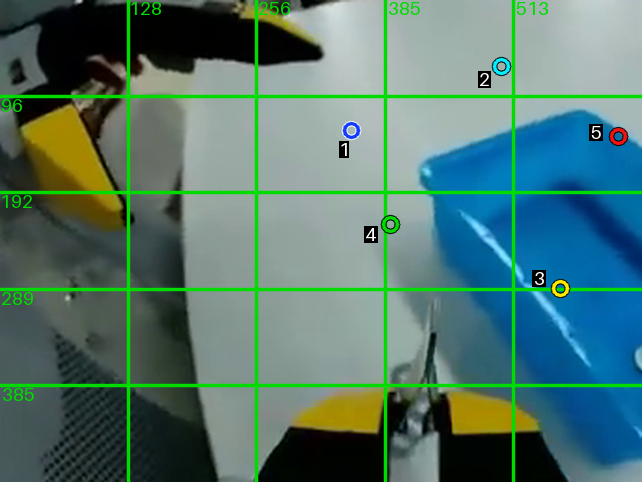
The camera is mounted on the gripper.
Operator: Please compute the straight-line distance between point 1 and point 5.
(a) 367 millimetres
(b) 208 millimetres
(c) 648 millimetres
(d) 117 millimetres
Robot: b
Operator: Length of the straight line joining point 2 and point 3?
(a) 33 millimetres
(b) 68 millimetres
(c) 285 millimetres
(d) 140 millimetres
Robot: c
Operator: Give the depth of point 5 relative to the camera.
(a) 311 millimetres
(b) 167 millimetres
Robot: b
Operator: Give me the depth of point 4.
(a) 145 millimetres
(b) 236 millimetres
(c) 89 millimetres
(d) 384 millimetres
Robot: b
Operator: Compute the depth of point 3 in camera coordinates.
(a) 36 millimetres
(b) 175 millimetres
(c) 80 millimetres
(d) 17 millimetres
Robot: b
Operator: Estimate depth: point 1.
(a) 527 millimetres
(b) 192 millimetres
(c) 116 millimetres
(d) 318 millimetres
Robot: d
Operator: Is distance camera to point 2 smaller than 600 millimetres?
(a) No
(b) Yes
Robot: b
